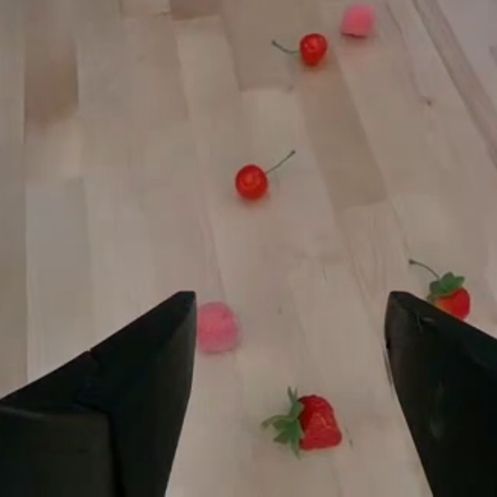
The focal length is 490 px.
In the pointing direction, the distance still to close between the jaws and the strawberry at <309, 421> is 139mm.
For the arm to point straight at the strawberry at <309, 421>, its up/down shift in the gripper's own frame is 153mm down.
